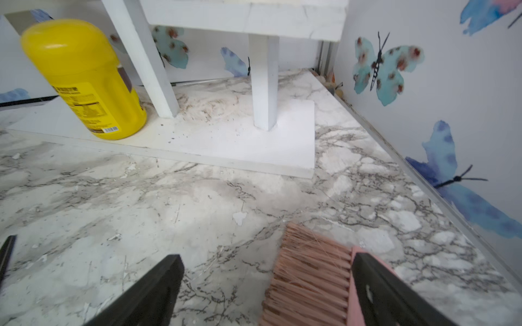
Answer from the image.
(1) Give the horizontal offset in the image from the fingertips to the yellow bottle seen at <68, 48>. Tell me briefly.
Solution: 19 centimeters left, more or less.
(2) Depth to the yellow bottle seen at <68, 48>, please. Answer in a sentence.
Solution: I'd say 18 centimeters.
